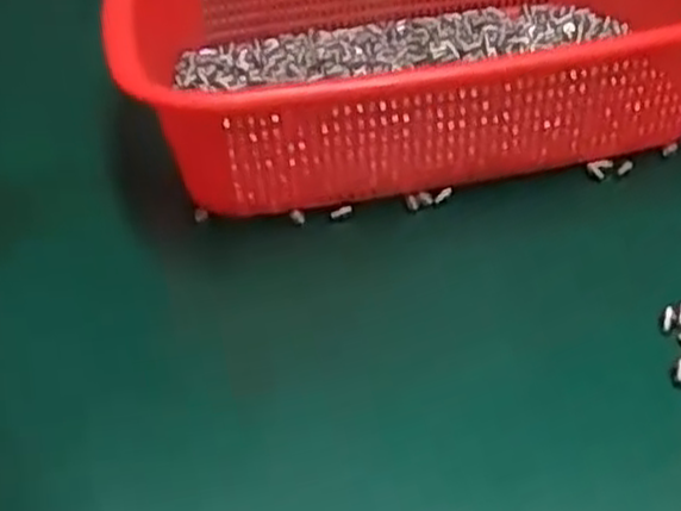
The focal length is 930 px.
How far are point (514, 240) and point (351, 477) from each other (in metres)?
0.164

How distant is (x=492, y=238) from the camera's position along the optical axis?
42.5 cm

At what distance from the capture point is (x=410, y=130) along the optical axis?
38.4cm

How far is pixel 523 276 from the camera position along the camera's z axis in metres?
0.433

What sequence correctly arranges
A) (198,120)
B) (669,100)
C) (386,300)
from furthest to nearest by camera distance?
(386,300) → (669,100) → (198,120)

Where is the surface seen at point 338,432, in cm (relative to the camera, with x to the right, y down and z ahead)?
(-0.1, 9.6, 50.5)

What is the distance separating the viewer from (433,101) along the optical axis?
37.1 centimetres

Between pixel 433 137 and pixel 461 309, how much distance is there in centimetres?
9.4

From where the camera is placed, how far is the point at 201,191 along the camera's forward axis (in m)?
0.399

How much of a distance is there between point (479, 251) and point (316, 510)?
185 millimetres

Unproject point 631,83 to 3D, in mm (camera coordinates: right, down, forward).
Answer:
(126, -74, 393)

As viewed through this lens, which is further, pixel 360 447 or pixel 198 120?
pixel 360 447

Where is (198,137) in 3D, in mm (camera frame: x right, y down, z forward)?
(-57, -47, 375)

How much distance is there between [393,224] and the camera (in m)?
0.420

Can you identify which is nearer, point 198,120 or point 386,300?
point 198,120

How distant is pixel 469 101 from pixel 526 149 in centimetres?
4.4

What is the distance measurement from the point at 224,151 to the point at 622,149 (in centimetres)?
18.2

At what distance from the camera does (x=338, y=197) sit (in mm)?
411

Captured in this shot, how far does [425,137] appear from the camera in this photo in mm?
389

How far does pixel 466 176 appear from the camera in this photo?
0.413m

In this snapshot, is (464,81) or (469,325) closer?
(464,81)

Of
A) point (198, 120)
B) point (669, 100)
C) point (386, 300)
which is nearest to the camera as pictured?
point (198, 120)
